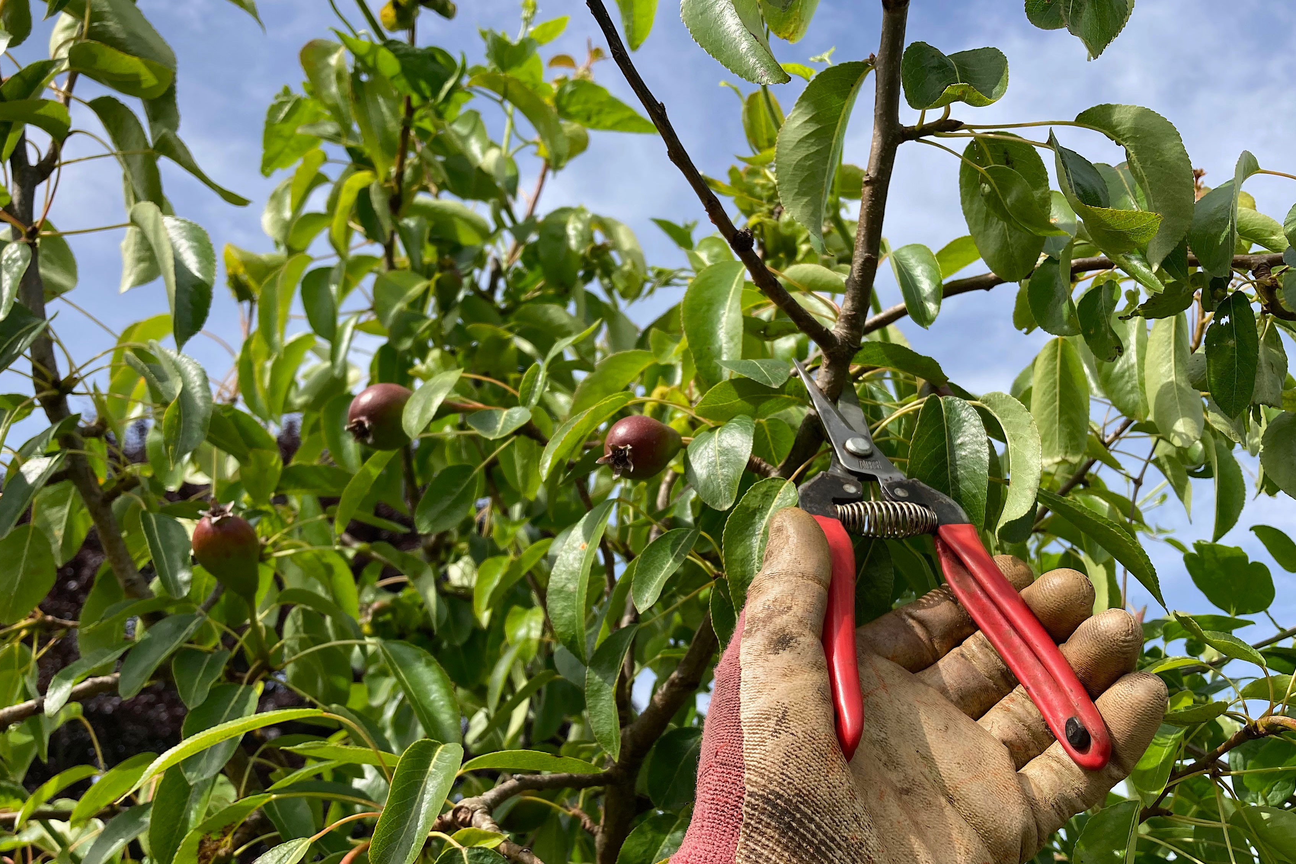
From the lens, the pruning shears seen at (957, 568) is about 539 mm away.
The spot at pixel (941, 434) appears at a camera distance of 547 mm.
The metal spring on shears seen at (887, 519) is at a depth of 520 mm.
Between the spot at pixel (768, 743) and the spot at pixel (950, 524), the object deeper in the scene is the spot at pixel (950, 524).
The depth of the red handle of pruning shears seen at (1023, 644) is 525 mm.
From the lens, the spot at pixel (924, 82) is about 503 mm away.
